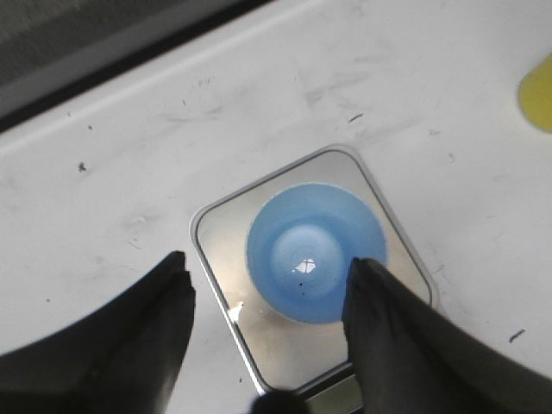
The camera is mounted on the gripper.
Does point (509,25) appear deeper in the image than point (15,16)?
=> yes
Distance of point (117,252) from the lens (millimeters)? No need to be exact.
=> 344
From where the camera stands, is point (301,165) or point (328,61) closer?
=> point (301,165)
